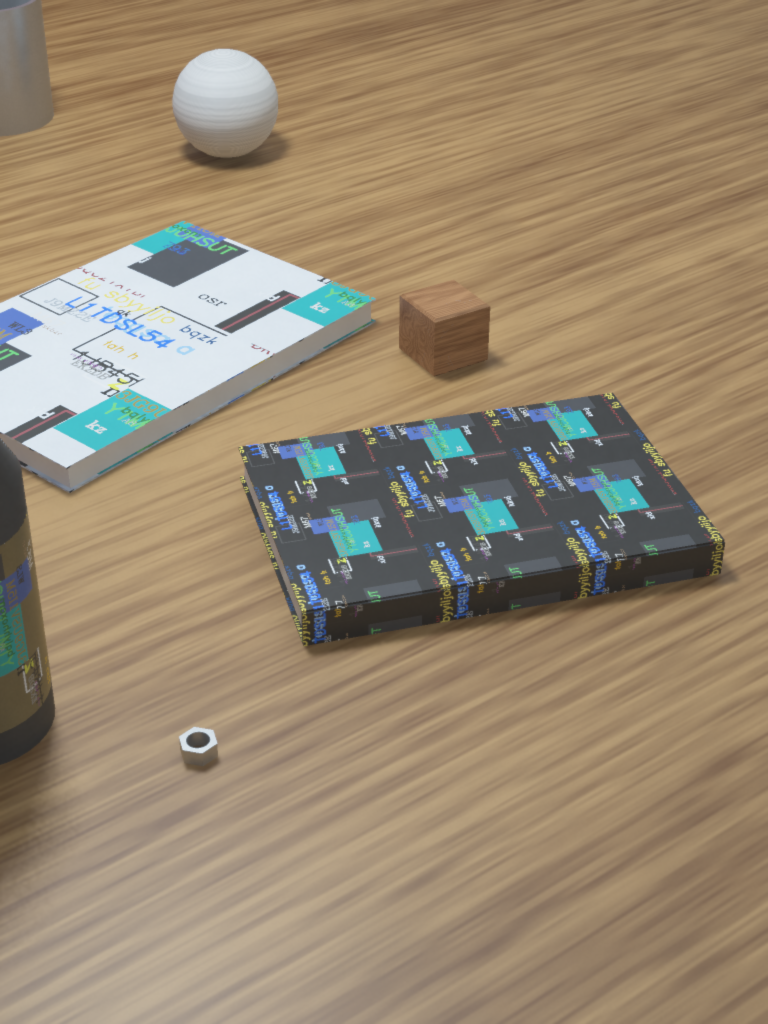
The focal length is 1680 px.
What depth would a depth sensor at the camera report for the block at (x=444, y=327)?

Relative to the camera, the block at (x=444, y=327) sits at a depth of 32.9 inches.

Find the depth of the ball at (x=225, y=103).

The ball at (x=225, y=103) has a depth from the camera of 40.5 inches.

Checking: how far is the book at (x=154, y=346) from my camera right now?

The book at (x=154, y=346) is at a depth of 33.3 inches.

Tell me how far into the scene the nut at (x=195, y=740) sits, measured from the camera.

The nut at (x=195, y=740) has a depth from the camera of 24.6 inches.

Compute the depth of the surface at (x=527, y=326) in camera coordinates.

Looking through the camera, the surface at (x=527, y=326) is about 35.2 inches away.

Depth reading at the surface at (x=408, y=334)?

The camera is separated from the surface at (x=408, y=334) by 33.7 inches.

Nearer to camera: the surface at (x=30, y=727), or the surface at (x=159, y=382)?

Of the surface at (x=30, y=727) and the surface at (x=159, y=382), the lower depth value goes to the surface at (x=30, y=727).

Is the gap between the camera and the surface at (x=164, y=559) smaller than 70 inches? True or false?

true

